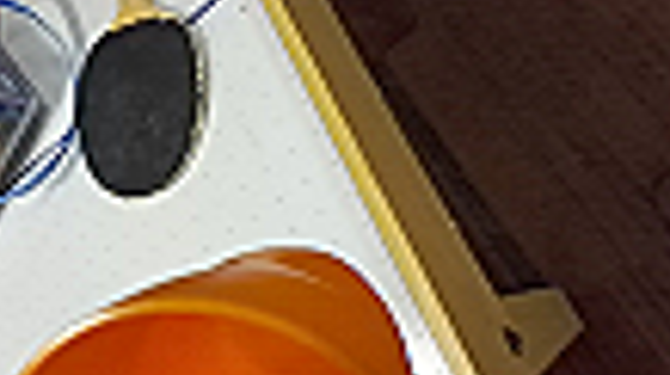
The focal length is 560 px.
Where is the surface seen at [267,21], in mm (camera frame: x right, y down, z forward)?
(-49, -120, 401)

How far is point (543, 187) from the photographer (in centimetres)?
102.3

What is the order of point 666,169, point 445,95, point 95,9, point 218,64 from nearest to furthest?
point 218,64 → point 95,9 → point 666,169 → point 445,95

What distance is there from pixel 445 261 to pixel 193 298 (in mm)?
243

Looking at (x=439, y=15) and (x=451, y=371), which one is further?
(x=439, y=15)

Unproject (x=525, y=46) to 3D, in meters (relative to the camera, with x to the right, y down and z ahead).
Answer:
(0.354, -0.264, 1.050)

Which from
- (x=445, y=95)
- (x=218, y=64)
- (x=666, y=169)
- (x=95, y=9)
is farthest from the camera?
(x=445, y=95)

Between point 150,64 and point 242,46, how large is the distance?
0.270 feet

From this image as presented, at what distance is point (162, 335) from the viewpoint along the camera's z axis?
154 millimetres

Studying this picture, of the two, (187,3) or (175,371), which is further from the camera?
(187,3)

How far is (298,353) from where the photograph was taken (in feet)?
0.57

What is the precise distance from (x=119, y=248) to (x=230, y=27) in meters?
0.21

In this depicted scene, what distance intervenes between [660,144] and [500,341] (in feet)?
2.56

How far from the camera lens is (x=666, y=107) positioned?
938 millimetres

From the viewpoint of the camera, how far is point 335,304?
0.12 meters

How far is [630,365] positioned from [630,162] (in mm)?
342

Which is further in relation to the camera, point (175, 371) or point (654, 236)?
point (654, 236)

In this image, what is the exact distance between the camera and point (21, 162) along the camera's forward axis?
1.780ft

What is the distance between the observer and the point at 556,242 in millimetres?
1009

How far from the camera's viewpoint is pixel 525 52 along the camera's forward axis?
1049 millimetres

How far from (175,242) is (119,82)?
140 mm

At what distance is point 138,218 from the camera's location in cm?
46.2

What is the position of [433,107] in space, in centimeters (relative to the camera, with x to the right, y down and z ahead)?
(19.8, -16.1, 113.1)
